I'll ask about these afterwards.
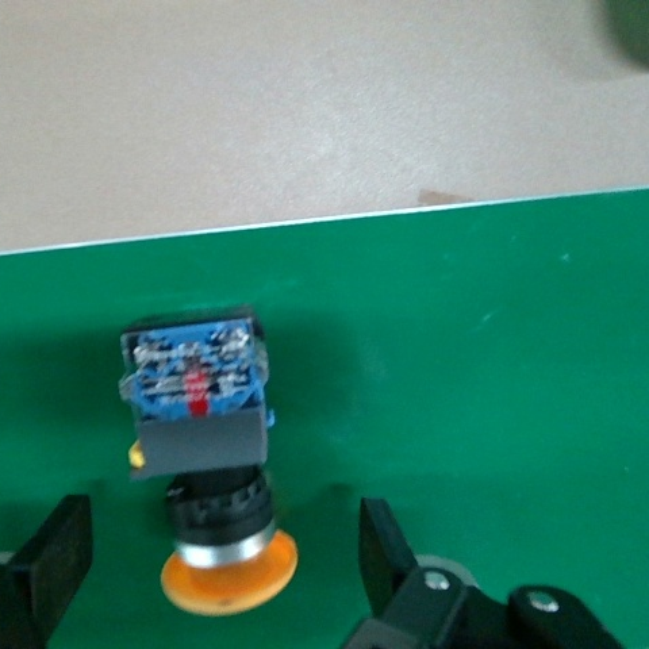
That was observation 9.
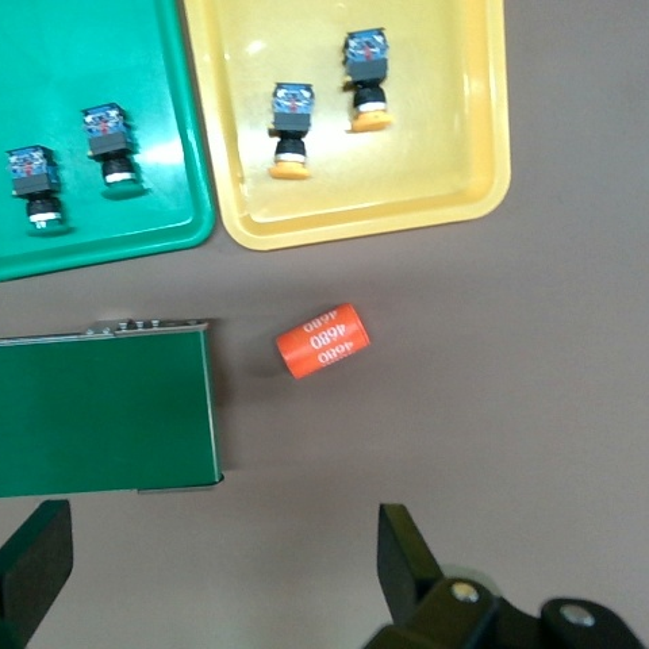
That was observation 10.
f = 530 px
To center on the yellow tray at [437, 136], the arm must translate right.
